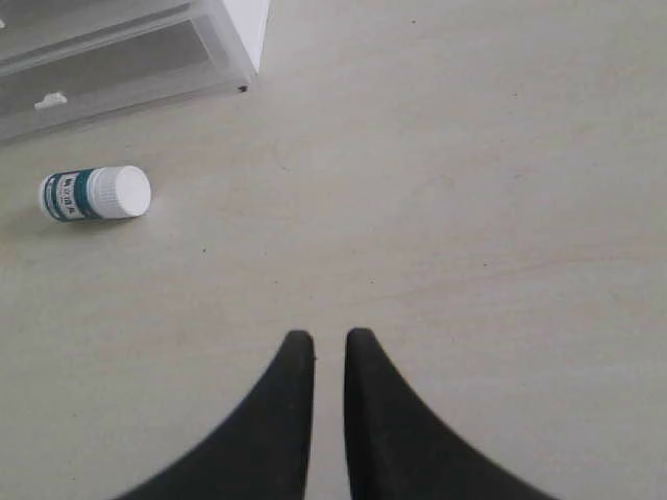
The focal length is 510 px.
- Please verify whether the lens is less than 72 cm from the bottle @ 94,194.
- yes
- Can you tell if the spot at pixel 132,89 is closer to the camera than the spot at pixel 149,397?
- no
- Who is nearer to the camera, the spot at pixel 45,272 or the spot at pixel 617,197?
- the spot at pixel 617,197
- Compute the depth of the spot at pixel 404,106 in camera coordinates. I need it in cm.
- 36.6 cm
